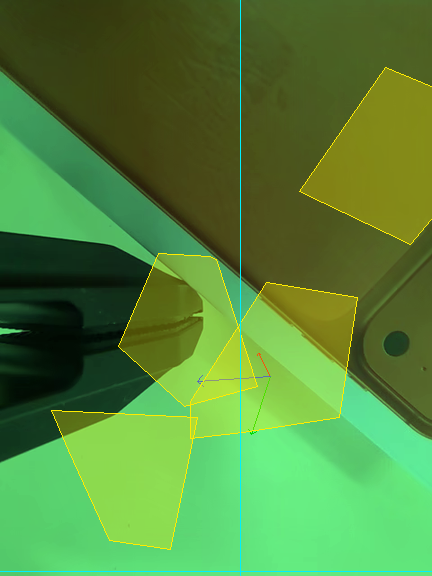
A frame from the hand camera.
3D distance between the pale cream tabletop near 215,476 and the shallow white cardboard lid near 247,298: 3.6 in
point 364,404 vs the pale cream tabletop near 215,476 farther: the pale cream tabletop near 215,476
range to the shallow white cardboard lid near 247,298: 3.6 in
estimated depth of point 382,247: 3.7 in
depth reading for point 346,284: 3.7 in
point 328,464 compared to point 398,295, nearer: point 398,295
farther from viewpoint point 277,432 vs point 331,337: point 277,432
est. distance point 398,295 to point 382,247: 0.5 in
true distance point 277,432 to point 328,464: 1.0 in
